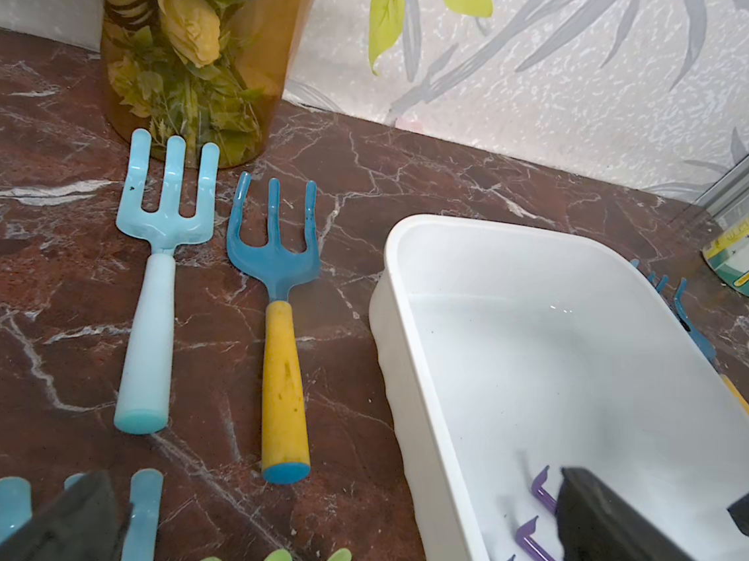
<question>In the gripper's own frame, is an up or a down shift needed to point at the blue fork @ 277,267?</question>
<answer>down</answer>
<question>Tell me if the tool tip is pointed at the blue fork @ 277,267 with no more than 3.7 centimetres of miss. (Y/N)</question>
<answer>N</answer>
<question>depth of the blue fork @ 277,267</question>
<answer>32.4 centimetres</answer>
